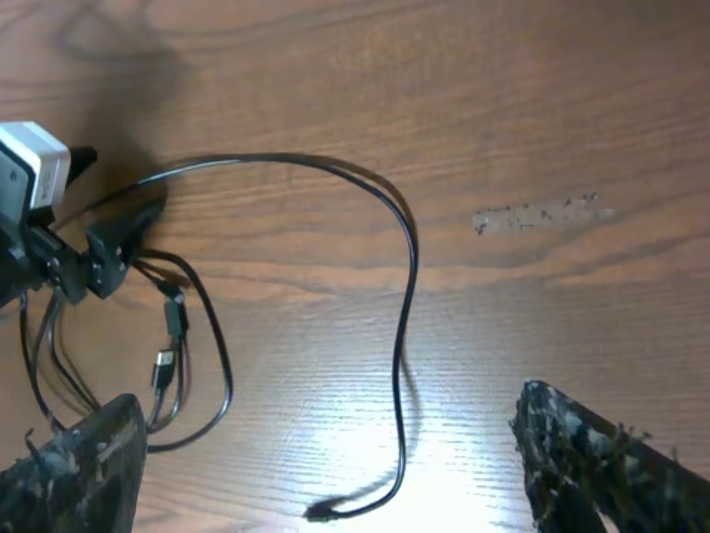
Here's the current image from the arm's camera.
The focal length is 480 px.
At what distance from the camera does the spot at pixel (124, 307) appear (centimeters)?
Approximately 40.9 centimeters.

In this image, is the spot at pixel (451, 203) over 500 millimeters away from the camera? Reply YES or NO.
NO.

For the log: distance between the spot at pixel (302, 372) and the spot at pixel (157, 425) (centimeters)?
Approximately 15.0 centimeters.

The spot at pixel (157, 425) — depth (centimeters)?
Approximately 40.7 centimeters.

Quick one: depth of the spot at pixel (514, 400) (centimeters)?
Approximately 32.5 centimeters.

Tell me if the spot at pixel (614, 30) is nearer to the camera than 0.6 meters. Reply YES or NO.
YES.

